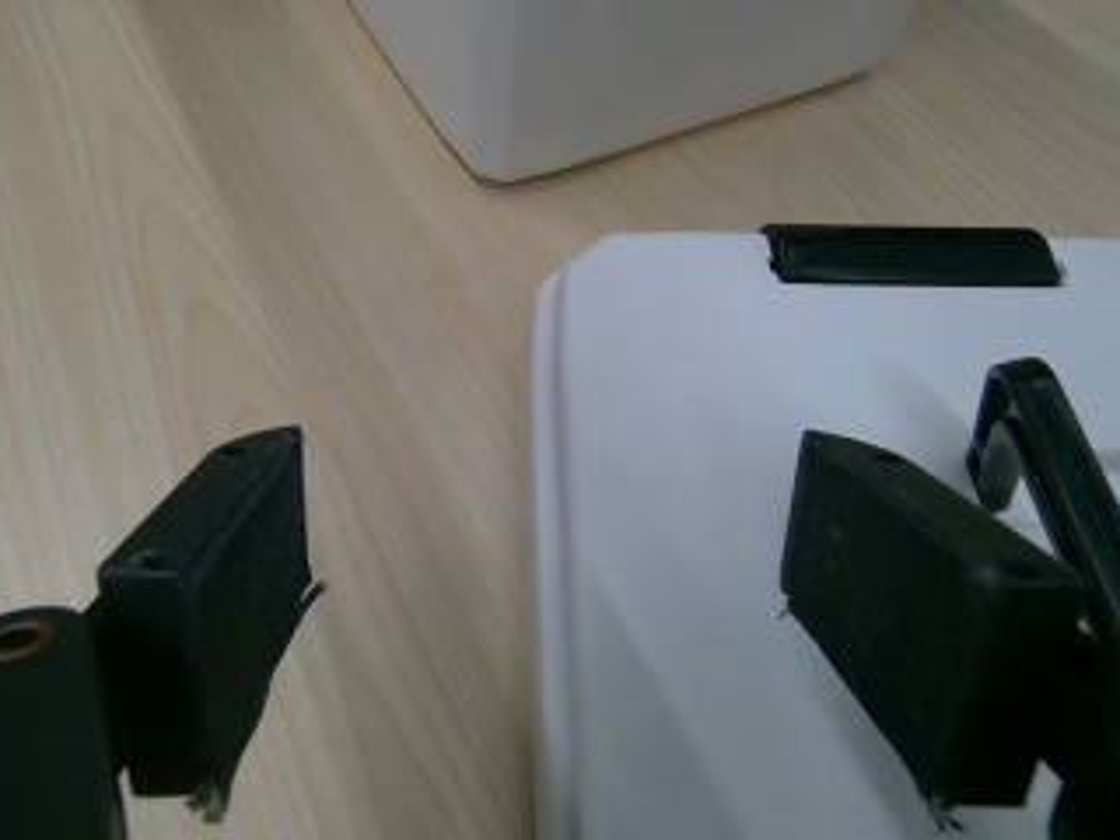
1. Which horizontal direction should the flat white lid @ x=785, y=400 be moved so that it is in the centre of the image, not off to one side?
Left
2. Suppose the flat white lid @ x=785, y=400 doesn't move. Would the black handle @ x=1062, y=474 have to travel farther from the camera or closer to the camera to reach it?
Farther
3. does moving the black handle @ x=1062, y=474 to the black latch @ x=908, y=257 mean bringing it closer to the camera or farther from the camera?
Farther
